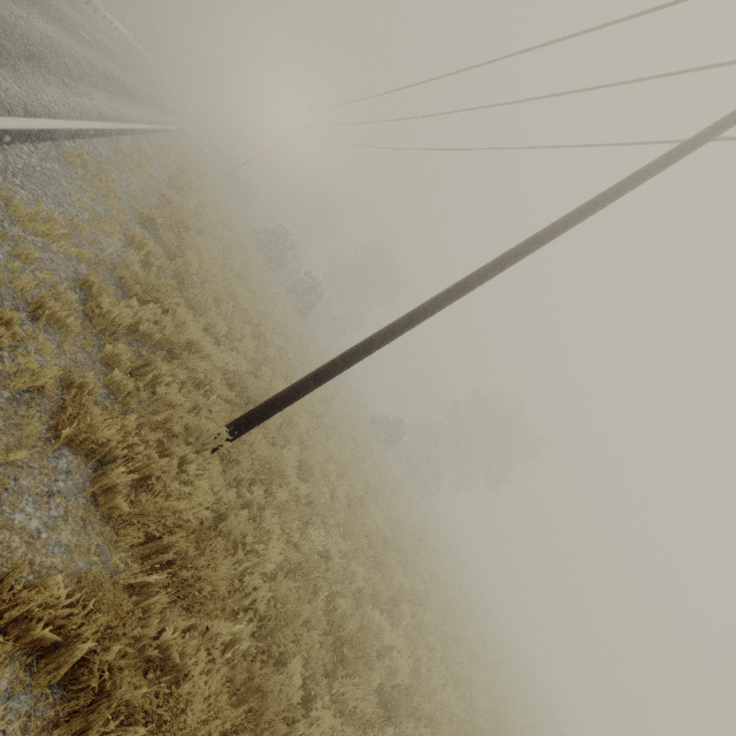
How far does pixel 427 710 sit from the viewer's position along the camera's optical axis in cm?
700

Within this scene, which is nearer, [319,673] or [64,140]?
[319,673]

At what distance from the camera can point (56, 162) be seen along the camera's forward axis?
6902 millimetres

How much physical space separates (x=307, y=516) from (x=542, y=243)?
264 inches

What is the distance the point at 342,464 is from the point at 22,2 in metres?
15.8

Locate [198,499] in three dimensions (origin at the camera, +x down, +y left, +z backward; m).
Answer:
(1.50, 1.93, -4.18)

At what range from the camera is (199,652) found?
11.5ft

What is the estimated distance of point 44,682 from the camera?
2.32 metres

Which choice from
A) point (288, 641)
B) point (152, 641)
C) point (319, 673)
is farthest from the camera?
point (319, 673)

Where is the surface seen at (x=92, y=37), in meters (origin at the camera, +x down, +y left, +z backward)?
(-15.57, 12.97, -17.33)

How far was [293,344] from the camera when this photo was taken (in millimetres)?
18656

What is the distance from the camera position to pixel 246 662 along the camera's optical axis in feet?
13.2

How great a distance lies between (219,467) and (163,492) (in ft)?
4.91

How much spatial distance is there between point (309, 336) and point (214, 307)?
15.3 metres

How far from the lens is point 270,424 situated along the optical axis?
837 centimetres

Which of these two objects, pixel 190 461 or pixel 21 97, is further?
pixel 21 97

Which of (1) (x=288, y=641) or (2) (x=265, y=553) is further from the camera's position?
(2) (x=265, y=553)

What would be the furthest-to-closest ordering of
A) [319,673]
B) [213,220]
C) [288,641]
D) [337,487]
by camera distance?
[213,220], [337,487], [319,673], [288,641]

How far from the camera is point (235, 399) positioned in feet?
26.2
